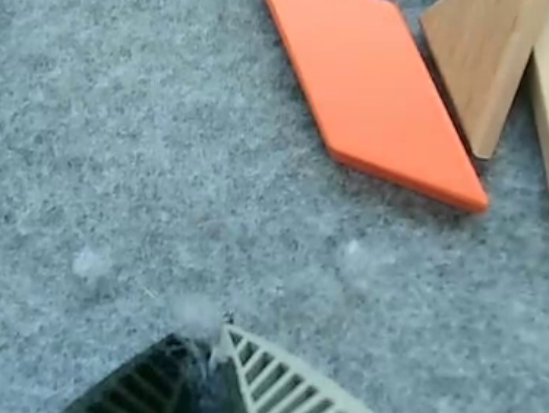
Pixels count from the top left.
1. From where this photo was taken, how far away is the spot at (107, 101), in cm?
Depth: 16.5 cm.
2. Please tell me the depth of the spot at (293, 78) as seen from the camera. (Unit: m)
0.159 m.
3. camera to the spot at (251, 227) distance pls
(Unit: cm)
It's 15.2 cm away.
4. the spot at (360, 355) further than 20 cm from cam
no
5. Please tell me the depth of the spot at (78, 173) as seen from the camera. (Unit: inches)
6.4 in from the camera.
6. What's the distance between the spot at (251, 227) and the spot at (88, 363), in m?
Estimated: 0.049 m.
